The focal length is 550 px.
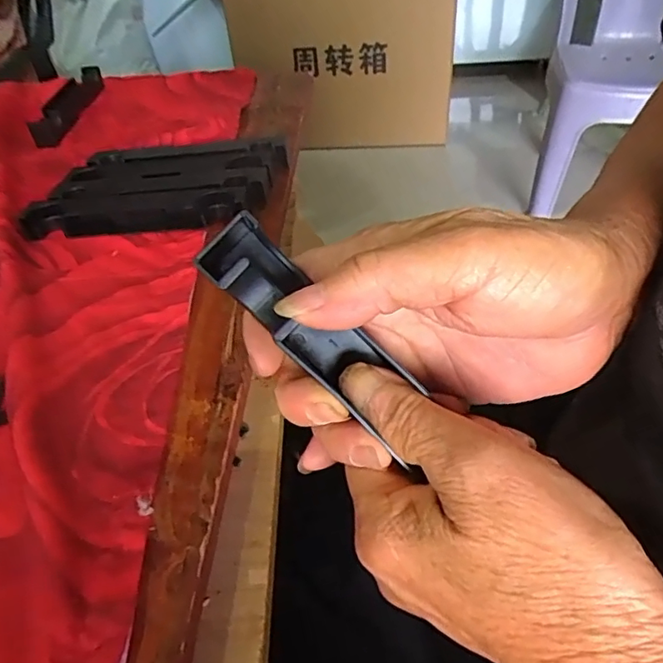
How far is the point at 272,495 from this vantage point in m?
0.305

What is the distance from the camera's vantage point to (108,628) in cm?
23.9

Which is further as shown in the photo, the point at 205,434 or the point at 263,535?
the point at 205,434

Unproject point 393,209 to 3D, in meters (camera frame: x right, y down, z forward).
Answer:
(0.176, -0.346, 1.547)

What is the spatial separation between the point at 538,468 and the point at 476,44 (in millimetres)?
2615

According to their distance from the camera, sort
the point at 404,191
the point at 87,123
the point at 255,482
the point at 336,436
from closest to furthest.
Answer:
1. the point at 336,436
2. the point at 255,482
3. the point at 87,123
4. the point at 404,191

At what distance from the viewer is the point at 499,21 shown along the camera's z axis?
2319 mm

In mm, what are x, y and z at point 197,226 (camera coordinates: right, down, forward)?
(-116, -91, 473)

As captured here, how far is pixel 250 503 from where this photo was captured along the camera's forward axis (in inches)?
11.90

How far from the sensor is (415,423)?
172 millimetres

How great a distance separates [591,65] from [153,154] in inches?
43.25

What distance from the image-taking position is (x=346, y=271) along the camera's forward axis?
172 mm

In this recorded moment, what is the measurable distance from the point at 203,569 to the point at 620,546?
193 mm

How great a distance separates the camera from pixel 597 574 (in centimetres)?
13.5

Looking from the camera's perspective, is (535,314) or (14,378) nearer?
(535,314)

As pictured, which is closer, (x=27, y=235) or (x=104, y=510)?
(x=104, y=510)

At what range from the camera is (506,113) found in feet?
6.608

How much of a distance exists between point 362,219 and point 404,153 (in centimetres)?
22.0

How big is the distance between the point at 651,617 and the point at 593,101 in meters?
1.186

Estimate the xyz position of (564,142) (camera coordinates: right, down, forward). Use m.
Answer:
(0.481, -0.389, 1.127)

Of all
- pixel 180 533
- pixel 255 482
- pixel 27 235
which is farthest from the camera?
pixel 27 235

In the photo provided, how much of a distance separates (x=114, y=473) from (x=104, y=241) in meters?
0.239

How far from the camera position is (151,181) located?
491 millimetres
